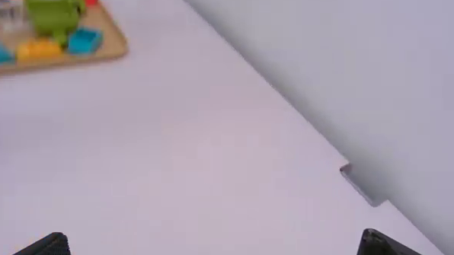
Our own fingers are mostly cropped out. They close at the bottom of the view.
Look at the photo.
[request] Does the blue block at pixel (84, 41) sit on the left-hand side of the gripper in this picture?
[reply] Yes
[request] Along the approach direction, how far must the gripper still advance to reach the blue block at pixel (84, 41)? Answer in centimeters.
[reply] 39.1 centimeters
